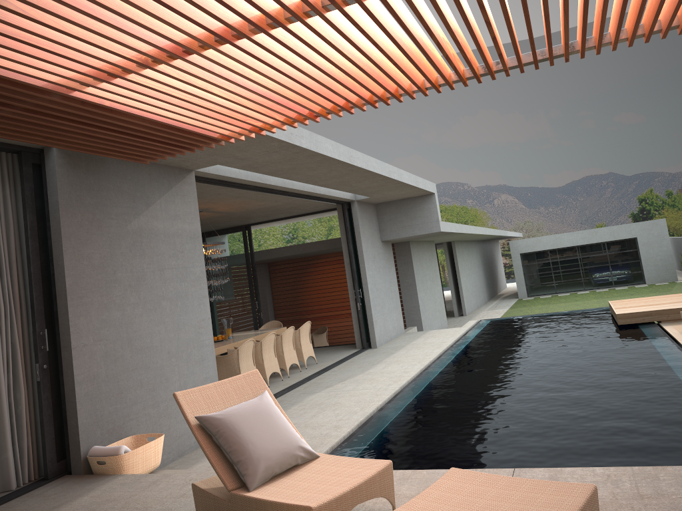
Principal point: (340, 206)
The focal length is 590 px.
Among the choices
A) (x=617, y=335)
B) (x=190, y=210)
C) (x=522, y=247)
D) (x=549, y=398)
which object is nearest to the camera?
(x=549, y=398)

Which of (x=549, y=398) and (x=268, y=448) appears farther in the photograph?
(x=549, y=398)

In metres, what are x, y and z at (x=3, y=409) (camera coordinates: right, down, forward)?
(-2.82, 1.70, 4.92)

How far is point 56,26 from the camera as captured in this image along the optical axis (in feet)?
9.35

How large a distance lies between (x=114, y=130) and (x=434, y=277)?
50.5 ft

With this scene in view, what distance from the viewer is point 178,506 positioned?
4.02 m

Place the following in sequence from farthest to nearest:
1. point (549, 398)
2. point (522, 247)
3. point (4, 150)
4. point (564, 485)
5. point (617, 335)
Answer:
1. point (522, 247)
2. point (617, 335)
3. point (549, 398)
4. point (4, 150)
5. point (564, 485)

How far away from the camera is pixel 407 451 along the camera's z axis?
548cm

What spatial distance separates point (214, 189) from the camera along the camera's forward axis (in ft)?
29.9

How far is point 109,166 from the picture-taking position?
6095mm

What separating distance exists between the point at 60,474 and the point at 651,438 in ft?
16.7

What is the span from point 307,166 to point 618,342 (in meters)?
5.78

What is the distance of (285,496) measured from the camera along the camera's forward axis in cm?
317

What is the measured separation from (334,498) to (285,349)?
7.63 m

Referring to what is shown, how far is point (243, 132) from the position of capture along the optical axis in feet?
17.5

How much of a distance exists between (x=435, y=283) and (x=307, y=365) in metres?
8.48

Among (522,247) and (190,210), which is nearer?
(190,210)

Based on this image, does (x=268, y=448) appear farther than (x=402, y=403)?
No

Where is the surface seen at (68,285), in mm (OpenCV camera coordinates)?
(-2472, 718, 5347)

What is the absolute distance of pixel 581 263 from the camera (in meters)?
27.4

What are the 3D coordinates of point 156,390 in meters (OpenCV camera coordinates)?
(-1.93, 1.93, 6.17)

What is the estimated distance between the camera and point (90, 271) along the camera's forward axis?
221 inches

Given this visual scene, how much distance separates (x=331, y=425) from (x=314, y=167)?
11.6 ft
